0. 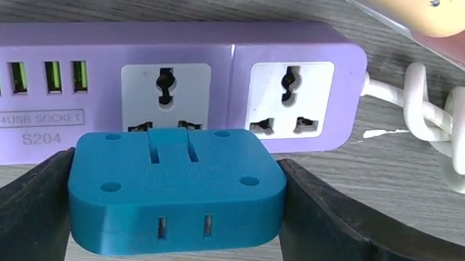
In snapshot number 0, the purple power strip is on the left.
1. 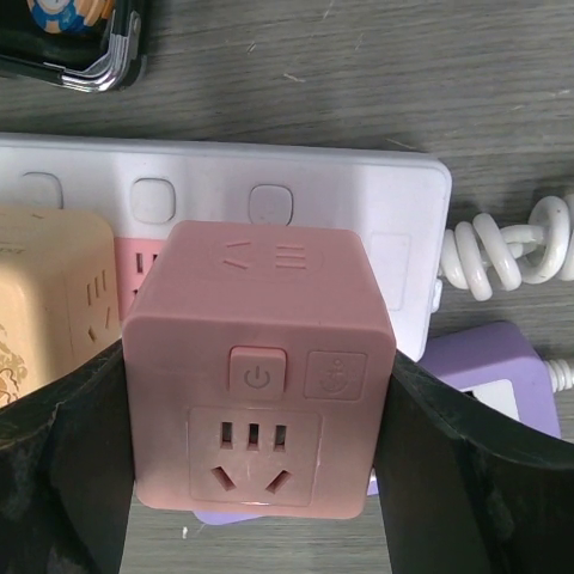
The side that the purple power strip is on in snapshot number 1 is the right.
